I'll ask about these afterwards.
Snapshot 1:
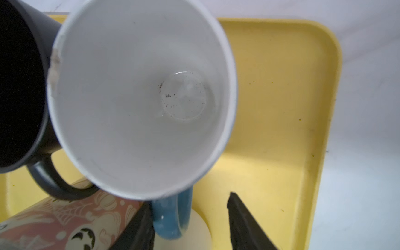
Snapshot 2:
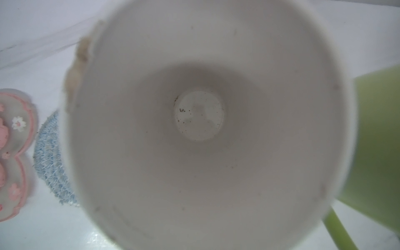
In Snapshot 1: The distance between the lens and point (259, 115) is 6.0 inches.
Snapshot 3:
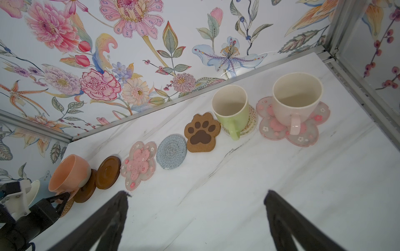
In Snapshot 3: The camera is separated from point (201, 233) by 12.4 inches.
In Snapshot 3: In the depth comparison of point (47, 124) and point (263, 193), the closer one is point (263, 193).
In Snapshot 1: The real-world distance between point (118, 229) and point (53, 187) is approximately 2.8 inches.
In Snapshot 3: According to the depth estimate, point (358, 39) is 13.9 inches from the camera.
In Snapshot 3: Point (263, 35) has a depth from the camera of 16.2 inches.
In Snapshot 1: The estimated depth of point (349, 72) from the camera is 5.6 inches.
